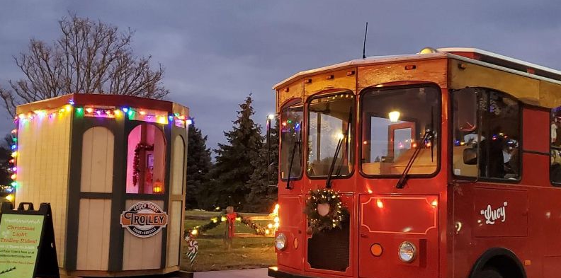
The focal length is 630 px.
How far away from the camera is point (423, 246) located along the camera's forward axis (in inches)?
247

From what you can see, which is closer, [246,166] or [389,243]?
[389,243]

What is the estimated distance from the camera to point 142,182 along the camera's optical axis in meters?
11.6

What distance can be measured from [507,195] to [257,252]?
9.21 metres

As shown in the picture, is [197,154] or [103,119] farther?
[197,154]

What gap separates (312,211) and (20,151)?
639 centimetres

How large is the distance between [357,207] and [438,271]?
1.15 m

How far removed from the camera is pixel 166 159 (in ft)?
35.1

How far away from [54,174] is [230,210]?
203 inches

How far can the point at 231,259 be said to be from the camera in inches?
529

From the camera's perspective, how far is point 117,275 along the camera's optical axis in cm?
1009

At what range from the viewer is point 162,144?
36.7ft

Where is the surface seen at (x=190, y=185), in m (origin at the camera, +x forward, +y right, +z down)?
(45.78, -6.39, 3.36)

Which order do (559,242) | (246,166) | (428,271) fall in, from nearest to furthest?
(428,271)
(559,242)
(246,166)

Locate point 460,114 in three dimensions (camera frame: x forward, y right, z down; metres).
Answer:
(6.41, 1.87, -0.25)

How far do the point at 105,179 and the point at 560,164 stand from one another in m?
6.73

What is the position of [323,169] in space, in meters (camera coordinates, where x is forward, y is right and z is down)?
(7.35, 0.50, 0.36)

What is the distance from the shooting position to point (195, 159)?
47.8 metres

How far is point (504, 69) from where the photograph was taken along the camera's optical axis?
695 cm

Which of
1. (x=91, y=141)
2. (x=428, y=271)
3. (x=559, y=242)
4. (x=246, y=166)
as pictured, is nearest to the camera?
(x=428, y=271)

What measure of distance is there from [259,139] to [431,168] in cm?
3745

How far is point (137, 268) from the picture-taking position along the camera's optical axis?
1024 cm

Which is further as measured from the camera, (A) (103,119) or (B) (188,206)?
(B) (188,206)
